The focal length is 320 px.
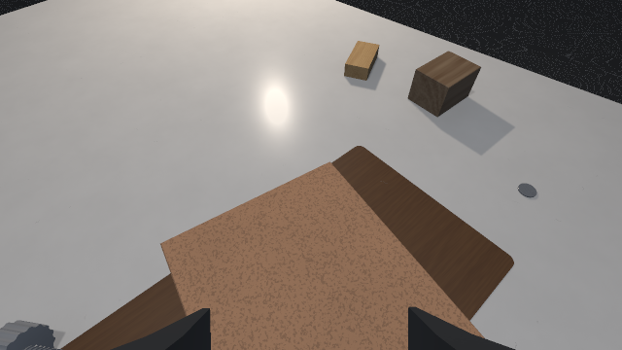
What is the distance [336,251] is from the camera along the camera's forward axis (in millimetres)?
213

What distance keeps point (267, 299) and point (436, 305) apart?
10.0cm

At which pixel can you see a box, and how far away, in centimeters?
[304,272], 20.4 centimeters

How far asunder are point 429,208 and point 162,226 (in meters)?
0.285

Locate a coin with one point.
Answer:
(527, 190)

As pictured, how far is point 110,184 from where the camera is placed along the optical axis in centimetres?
37.4

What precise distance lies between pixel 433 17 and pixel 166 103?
221.2 cm

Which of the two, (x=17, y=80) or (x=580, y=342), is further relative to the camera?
(x=17, y=80)

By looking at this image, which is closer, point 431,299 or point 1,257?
point 431,299

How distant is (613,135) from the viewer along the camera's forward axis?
42.0cm

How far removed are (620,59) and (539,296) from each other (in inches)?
91.37

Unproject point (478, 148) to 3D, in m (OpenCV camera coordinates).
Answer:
(0.211, -0.034, 0.407)

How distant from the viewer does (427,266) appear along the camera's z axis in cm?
30.9

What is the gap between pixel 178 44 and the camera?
22.34 inches

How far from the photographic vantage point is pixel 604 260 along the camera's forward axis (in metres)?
0.313

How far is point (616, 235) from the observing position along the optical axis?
0.329m

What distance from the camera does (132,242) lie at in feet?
1.073

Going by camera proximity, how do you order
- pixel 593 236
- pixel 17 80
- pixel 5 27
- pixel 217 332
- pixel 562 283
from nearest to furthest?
pixel 217 332 < pixel 562 283 < pixel 593 236 < pixel 17 80 < pixel 5 27

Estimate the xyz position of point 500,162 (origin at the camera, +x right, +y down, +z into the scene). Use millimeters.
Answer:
(229, -15, 391)

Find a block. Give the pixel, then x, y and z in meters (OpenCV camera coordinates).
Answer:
(443, 83), at (0.169, -0.117, 0.410)
